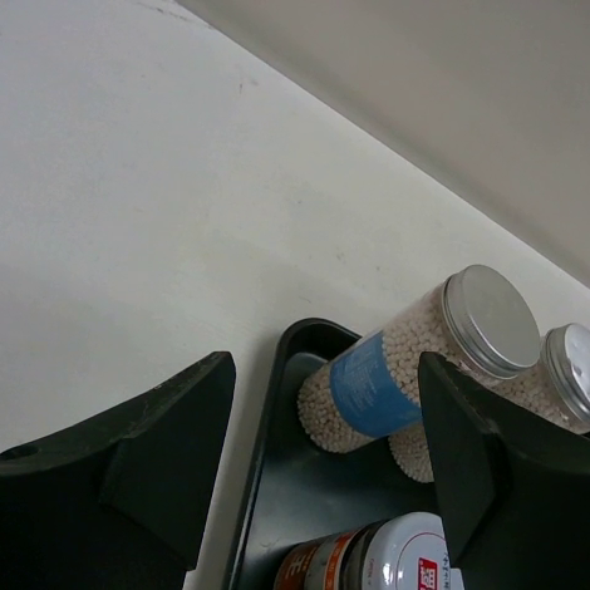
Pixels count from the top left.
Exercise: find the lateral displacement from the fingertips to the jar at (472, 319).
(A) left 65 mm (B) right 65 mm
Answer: B
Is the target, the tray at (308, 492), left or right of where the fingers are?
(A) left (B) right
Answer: A
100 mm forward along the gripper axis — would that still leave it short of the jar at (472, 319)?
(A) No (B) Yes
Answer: A
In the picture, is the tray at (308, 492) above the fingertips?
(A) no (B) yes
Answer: A
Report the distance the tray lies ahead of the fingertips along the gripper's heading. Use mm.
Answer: 21 mm
